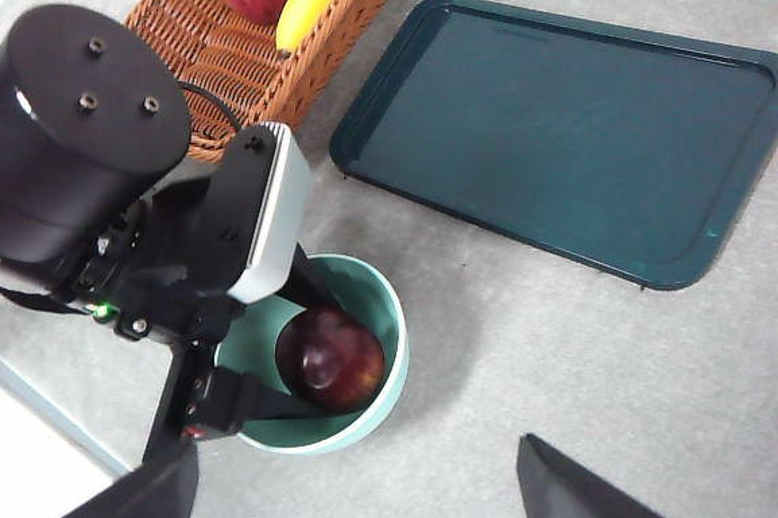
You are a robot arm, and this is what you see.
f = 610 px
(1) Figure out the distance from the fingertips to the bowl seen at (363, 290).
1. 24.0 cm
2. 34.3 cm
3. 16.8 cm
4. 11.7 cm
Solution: 1.
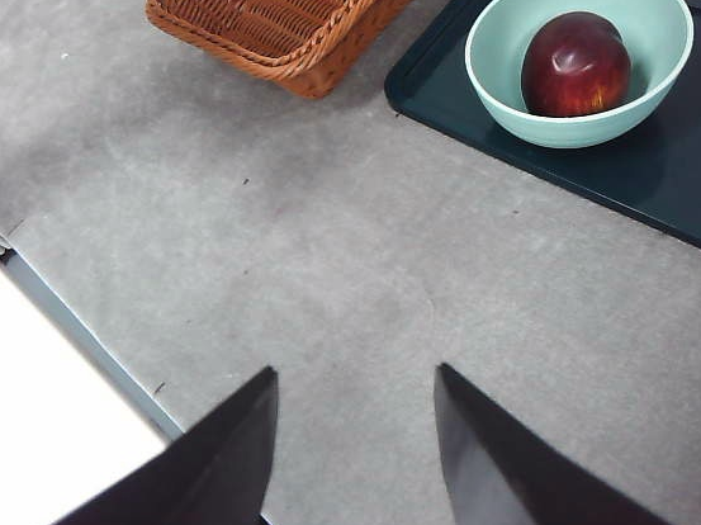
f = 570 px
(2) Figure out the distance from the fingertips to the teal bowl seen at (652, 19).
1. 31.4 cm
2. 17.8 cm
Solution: 1.
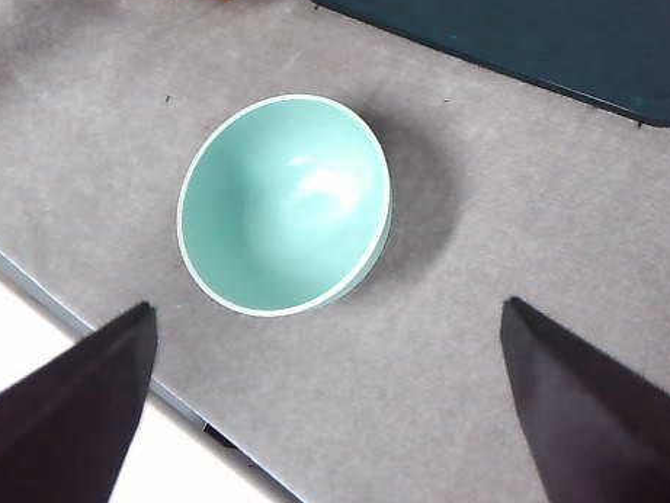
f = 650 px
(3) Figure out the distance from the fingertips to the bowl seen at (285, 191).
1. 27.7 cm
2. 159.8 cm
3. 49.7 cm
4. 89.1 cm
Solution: 1.
